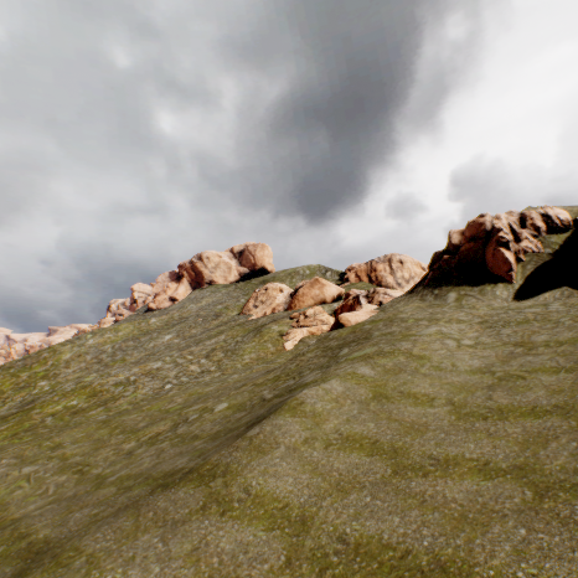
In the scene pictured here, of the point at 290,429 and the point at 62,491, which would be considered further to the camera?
the point at 62,491

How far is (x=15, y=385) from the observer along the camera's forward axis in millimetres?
63638

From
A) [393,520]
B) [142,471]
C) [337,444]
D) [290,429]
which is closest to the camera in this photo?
[393,520]

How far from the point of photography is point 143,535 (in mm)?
8292

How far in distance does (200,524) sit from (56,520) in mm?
7286

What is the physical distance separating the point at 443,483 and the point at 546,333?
38.6 ft

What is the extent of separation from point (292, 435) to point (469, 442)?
15.5 ft

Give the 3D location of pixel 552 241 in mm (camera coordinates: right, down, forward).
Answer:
(18545, -3268, 26238)

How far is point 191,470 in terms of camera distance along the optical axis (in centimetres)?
1107

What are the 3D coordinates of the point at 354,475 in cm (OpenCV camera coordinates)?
(150, 427, 866)

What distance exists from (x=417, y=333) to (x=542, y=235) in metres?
15.1

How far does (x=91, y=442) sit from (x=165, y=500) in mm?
16380

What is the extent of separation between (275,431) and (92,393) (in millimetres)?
37749

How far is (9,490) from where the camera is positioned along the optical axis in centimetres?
1891

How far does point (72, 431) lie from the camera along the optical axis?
26416 mm

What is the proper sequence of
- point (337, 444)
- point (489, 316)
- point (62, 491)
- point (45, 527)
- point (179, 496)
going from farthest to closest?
point (489, 316)
point (62, 491)
point (45, 527)
point (337, 444)
point (179, 496)

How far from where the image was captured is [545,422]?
875 cm

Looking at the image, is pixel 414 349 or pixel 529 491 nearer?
pixel 529 491

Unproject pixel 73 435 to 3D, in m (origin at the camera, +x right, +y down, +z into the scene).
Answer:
(-12.99, 9.14, 25.34)

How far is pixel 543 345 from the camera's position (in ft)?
47.4

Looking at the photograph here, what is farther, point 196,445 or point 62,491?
point 62,491

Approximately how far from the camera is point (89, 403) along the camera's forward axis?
40.0 m

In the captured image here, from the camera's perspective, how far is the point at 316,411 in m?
12.1
